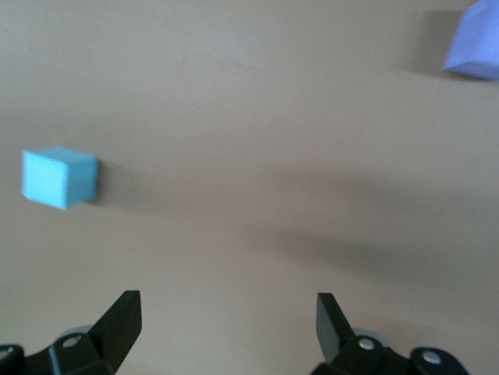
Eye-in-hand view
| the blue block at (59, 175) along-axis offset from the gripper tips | 21.2 cm |
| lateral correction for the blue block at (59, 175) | left |
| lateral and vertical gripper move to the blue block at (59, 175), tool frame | 22.2 cm left / 5.2 cm up |
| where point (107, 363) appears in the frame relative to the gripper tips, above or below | below |
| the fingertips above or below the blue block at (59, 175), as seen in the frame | below |
